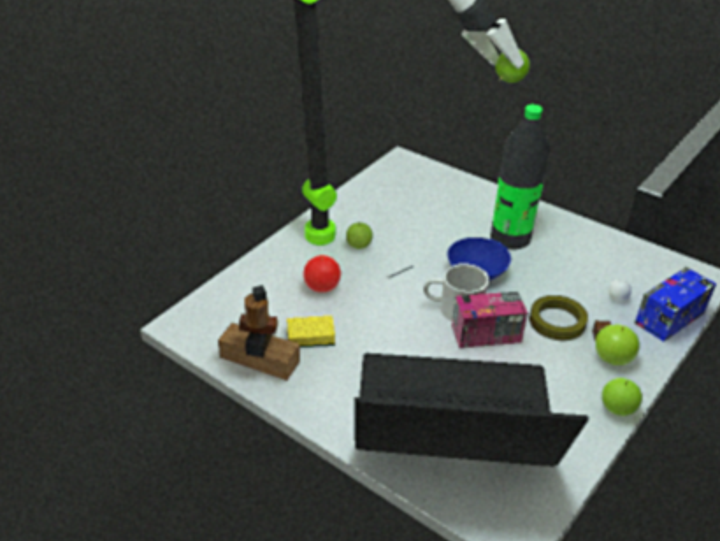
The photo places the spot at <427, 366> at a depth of 4.9 feet.
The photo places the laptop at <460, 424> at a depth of 4.0 feet.
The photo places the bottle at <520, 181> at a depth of 5.5 feet.
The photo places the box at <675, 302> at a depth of 5.0 feet.
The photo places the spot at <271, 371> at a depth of 4.8 feet.
